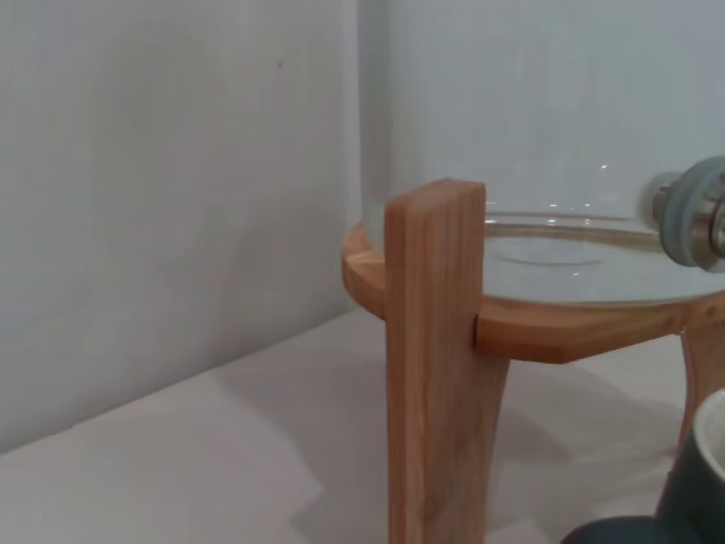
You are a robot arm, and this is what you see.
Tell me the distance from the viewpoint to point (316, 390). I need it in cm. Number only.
36.7

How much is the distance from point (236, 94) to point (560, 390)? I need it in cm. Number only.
23.1

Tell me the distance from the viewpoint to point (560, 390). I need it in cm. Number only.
36.6

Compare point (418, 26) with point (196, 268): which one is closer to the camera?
point (418, 26)

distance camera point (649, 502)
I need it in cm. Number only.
28.4

